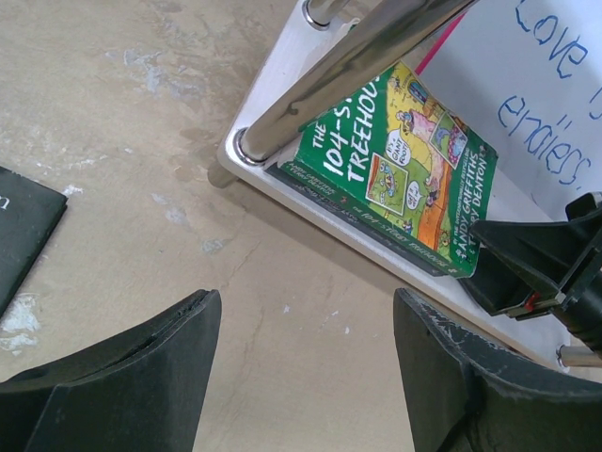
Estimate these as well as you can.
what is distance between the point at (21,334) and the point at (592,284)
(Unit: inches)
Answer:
roughly 15.9 inches
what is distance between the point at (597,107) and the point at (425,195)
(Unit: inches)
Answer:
roughly 13.3 inches
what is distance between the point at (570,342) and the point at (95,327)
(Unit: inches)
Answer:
roughly 21.2 inches
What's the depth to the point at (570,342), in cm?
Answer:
roughly 49.6 centimeters
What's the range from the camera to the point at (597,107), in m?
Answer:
roughly 0.482 meters
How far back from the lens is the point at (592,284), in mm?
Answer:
roughly 299 millimeters
